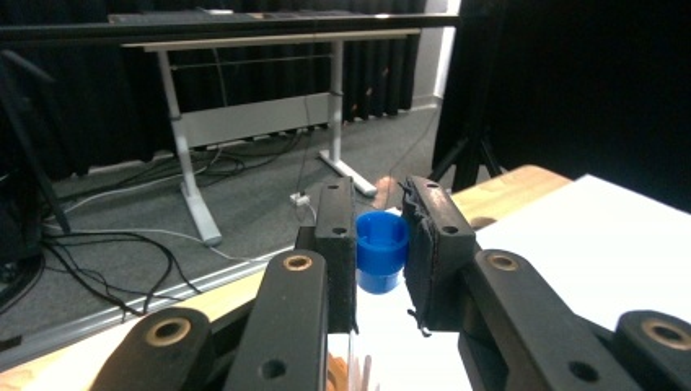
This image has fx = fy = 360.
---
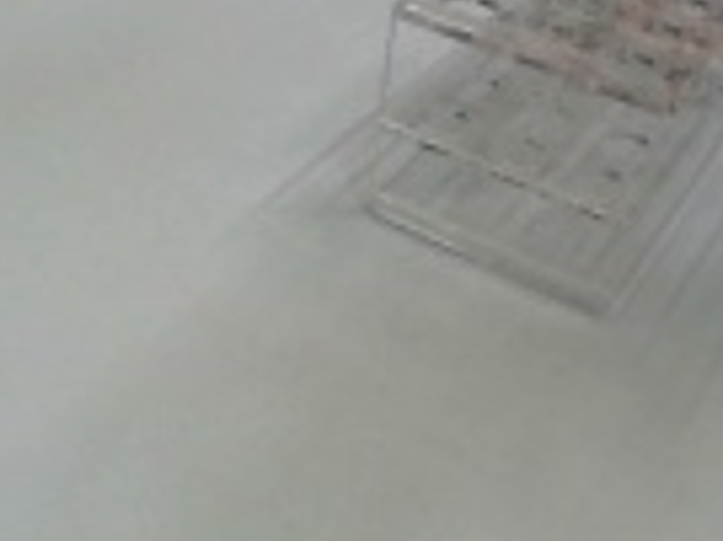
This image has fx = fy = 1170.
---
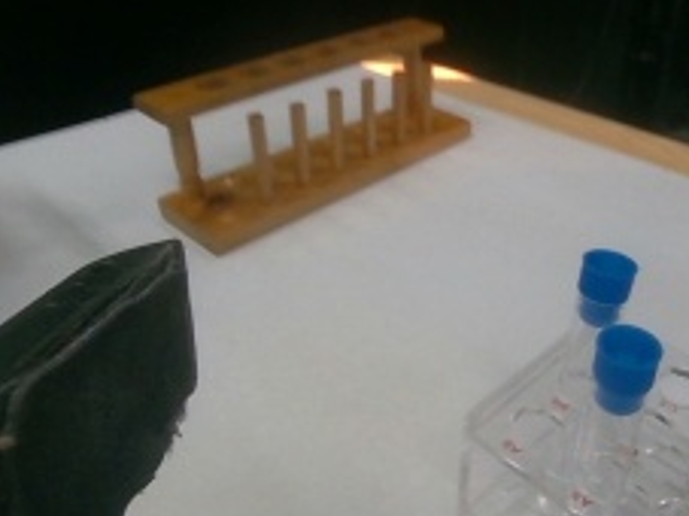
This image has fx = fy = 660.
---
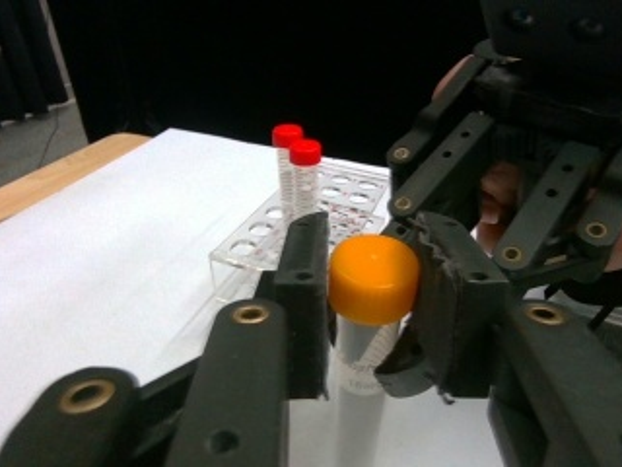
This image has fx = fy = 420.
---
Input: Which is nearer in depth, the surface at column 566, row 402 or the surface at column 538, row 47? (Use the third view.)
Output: the surface at column 566, row 402
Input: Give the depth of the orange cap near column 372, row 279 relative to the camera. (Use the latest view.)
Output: about 0.09 meters
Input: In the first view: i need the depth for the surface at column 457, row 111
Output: about 1.49 meters
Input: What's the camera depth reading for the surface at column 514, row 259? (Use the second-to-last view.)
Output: about 0.39 meters
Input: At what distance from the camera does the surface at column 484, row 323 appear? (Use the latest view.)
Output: about 0.07 meters
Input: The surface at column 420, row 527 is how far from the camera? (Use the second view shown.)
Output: about 0.27 meters
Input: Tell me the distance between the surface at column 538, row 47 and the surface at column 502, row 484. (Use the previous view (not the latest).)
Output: about 1.52 meters
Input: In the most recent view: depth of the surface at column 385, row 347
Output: about 0.10 meters
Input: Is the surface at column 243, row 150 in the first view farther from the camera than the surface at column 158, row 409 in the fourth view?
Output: yes
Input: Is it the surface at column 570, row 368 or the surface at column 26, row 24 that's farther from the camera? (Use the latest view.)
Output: the surface at column 26, row 24
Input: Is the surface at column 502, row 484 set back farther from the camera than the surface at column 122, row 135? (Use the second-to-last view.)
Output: no
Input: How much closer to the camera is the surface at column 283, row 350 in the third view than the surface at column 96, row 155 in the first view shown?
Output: 1.42 meters
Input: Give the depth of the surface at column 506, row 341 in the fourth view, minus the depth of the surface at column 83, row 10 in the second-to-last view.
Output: -0.99 meters
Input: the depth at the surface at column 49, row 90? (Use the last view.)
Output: about 2.32 meters
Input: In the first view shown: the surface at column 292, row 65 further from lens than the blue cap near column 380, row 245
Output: yes
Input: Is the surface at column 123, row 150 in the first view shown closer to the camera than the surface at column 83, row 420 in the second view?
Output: no
